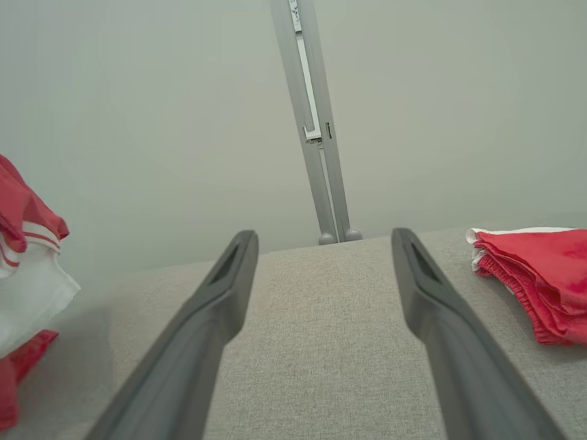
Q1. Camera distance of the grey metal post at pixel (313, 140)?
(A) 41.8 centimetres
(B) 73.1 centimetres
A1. (B)

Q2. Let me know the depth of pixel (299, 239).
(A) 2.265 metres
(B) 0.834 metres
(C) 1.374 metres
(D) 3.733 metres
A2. (B)

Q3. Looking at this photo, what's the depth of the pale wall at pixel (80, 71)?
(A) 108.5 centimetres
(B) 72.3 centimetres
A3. (B)

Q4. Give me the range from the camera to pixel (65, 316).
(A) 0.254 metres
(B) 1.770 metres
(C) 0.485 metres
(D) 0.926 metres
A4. (C)

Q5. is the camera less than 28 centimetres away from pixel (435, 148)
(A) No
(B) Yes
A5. (A)

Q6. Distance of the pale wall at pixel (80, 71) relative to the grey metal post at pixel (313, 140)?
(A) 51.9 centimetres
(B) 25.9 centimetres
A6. (A)

